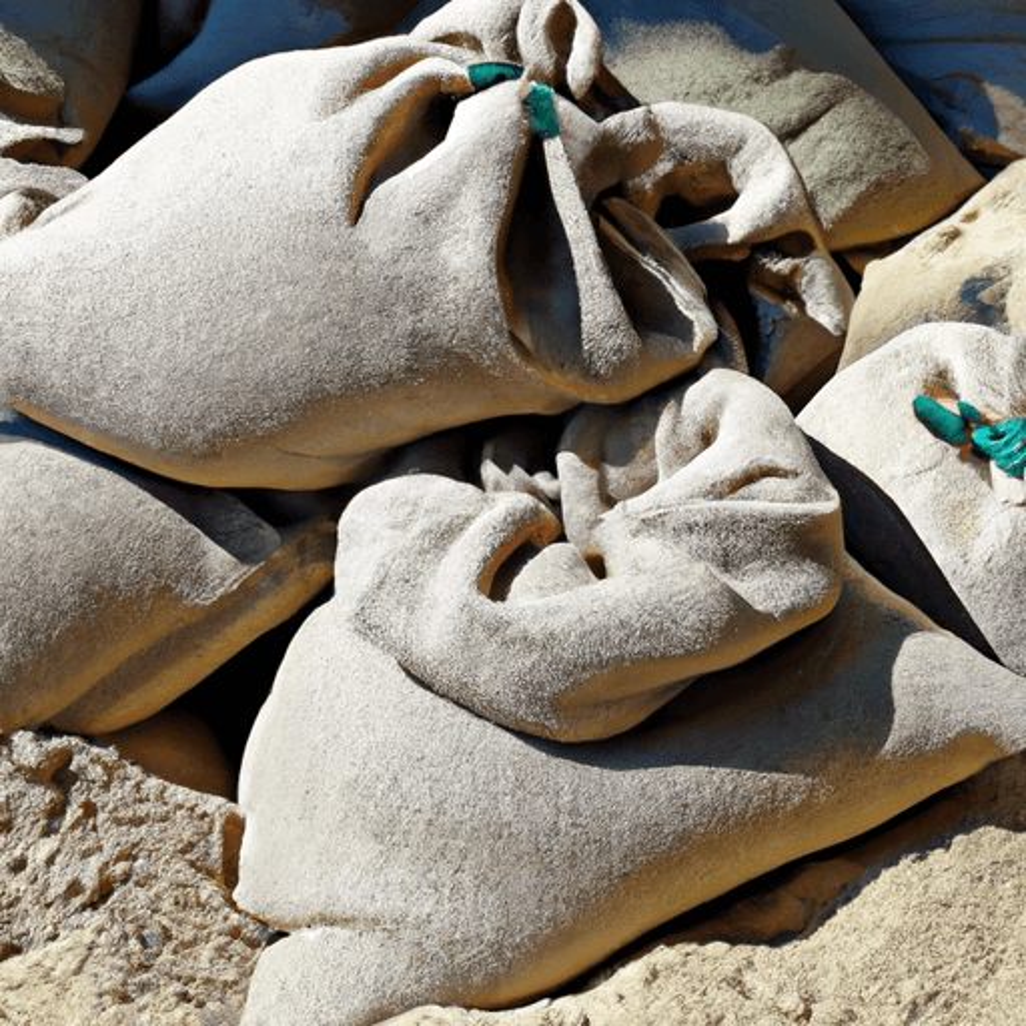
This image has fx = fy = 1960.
the spot at pixel x=752, y=798 depth from viewpoint: 95.9 centimeters
3D dist the green rope tie seen at x=534, y=97 to the spot at pixel x=752, y=798: 38.3 centimeters
the green rope tie seen at x=534, y=97 camera distance: 103.4 centimeters
depth reading for the spot at pixel x=950, y=493: 104.4 centimeters
depth of the spot at pixel x=888, y=688: 97.6 centimeters
